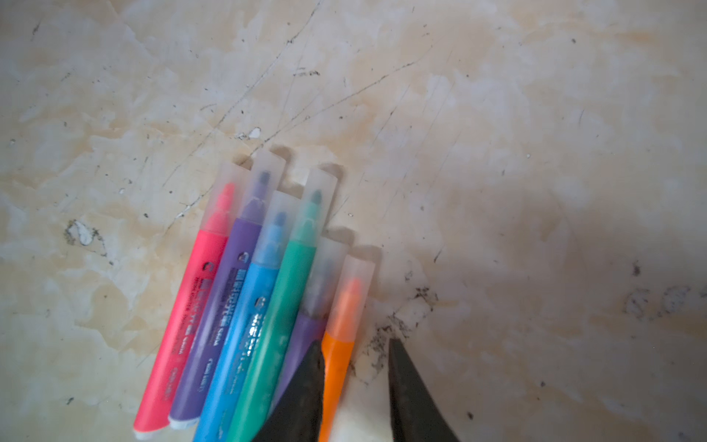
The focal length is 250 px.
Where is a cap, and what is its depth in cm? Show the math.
Location: (332, 251)
Edge pixels: (308, 274), (337, 283)
Size in pixels = √((337 - 308)² + (283 - 274)²) = 30 px
True size ≈ 1.5 cm
Distance = focal length · true size / size in pixels = 250 · 1.5 / 30 = 12.5 cm
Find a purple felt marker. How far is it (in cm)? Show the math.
Location: (268, 164)
Edge pixels: (211, 286), (238, 295)
Size in pixels = √((238 - 211)² + (295 - 286)²) = 28 px
True size ≈ 1.5 cm
Distance = focal length · true size / size in pixels = 250 · 1.5 / 28 = 13.4 cm
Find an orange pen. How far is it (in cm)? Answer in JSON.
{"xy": [357, 273], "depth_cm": 12.8}
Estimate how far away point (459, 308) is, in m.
0.124
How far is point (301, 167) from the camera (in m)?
0.141
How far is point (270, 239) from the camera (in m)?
0.127
